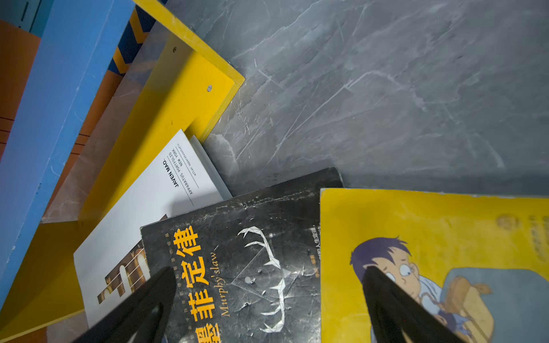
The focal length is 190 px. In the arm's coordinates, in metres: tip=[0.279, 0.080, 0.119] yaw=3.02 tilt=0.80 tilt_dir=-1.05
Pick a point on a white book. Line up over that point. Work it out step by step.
White book: at (174, 187)
Spot straight below the gripper: (318, 240)
Gap right in the picture ≈ -0.176 m
Gap up in the picture ≈ 0.047 m
Picture right, in the arm's axes = (cos(yaw), sin(yaw)) = (cos(3.02), sin(3.02)) = (-0.993, 0.121)
Picture up, in the arm's axes = (-sin(yaw), cos(yaw)) = (-0.121, -0.993)
Move = gap right × picture right + gap up × picture up = -0.176 × (-0.993, 0.121) + 0.047 × (-0.121, -0.993) = (0.169, -0.068) m
Target = tip + move = (0.279, 0.080) + (0.169, -0.068) = (0.448, 0.012) m
Distance to move = √(0.169² + (-0.068)²) = 0.182 m
Lined up already (within 0.02 m)? 0.182 ≥ 0.02, so no
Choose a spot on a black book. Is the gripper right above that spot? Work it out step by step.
Black book: at (241, 248)
Spot straight below the gripper: (318, 240)
Gap right in the picture ≈ -0.070 m
Gap up in the picture ≈ -0.011 m
Picture right, in the arm's axes = (cos(yaw), sin(yaw)) = (cos(3.02), sin(3.02)) = (-0.993, 0.121)
Picture up, in the arm's axes = (-sin(yaw), cos(yaw)) = (-0.121, -0.993)
Move = gap right × picture right + gap up × picture up = -0.070 × (-0.993, 0.121) + (-0.011) × (-0.121, -0.993) = (0.071, 0.002) m
Target = tip + move = (0.279, 0.080) + (0.071, 0.002) = (0.350, 0.082) m
Distance to move = √(0.071² + 0.002²) = 0.071 m
Lined up (within 0.02 m)? 0.071 ≥ 0.02, so no
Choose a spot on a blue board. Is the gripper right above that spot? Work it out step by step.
Blue board: at (84, 26)
Spot straight below the gripper: (318, 240)
Gap right in the picture ≈ -0.164 m
Gap up in the picture ≈ 0.176 m
Picture right, in the arm's axes = (cos(yaw), sin(yaw)) = (cos(3.02), sin(3.02)) = (-0.993, 0.121)
Picture up, in the arm's axes = (-sin(yaw), cos(yaw)) = (-0.121, -0.993)
Move = gap right × picture right + gap up × picture up = -0.164 × (-0.993, 0.121) + 0.176 × (-0.121, -0.993) = (0.142, -0.195) m
Target = tip + move = (0.279, 0.080) + (0.142, -0.195) = (0.421, -0.115) m
Distance to move = √(0.142² + (-0.195)²) = 0.241 m
Lined up (within 0.02 m)? 0.241 ≥ 0.02, so no
